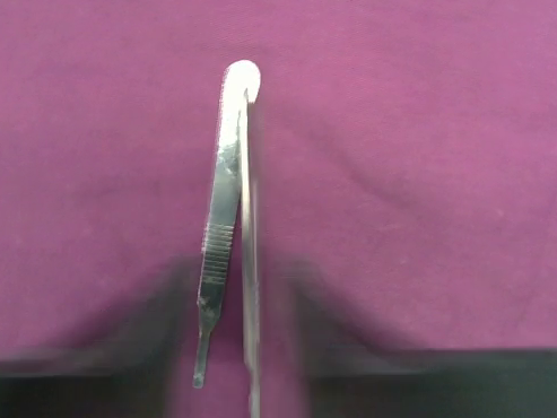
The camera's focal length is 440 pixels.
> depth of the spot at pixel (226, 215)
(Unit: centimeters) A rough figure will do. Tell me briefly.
16 cm.
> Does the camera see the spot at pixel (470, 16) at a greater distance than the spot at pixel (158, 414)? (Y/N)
Y
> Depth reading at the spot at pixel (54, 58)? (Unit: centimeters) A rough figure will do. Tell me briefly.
15 cm, roughly.
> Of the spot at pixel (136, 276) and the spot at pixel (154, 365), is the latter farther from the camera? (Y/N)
N
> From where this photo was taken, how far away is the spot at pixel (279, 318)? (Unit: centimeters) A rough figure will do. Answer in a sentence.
Its depth is about 17 cm.
